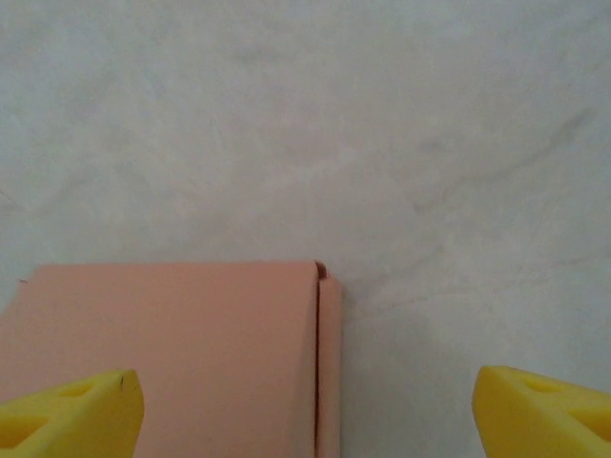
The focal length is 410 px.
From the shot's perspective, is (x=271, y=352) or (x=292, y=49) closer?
(x=271, y=352)

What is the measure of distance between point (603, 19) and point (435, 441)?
0.22m

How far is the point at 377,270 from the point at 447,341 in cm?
4.6

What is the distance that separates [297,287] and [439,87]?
0.14 meters

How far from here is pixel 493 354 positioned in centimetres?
18.1

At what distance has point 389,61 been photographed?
22.8 cm

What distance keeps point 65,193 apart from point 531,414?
10.66 inches

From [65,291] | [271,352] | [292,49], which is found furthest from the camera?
[292,49]

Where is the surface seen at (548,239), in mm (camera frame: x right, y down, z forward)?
(113, 5, 188)

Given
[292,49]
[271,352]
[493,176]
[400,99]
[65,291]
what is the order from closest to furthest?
1. [271,352]
2. [65,291]
3. [493,176]
4. [400,99]
5. [292,49]

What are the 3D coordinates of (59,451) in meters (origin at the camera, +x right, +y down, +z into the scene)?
(-0.040, 0.036, 0.064)

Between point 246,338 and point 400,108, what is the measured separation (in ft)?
0.48

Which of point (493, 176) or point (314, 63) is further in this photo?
point (314, 63)

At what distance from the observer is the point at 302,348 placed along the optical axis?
0.14 meters

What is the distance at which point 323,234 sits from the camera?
8.34 inches

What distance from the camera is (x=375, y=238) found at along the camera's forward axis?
0.21m

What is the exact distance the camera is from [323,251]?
0.21 metres

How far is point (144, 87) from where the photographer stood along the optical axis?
261mm

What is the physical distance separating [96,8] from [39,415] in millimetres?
305

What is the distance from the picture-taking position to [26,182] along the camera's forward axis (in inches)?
10.36

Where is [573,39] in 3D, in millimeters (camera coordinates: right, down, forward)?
(136, -96, 209)

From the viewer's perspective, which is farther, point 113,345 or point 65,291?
point 65,291

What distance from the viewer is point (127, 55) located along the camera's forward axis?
0.27 meters
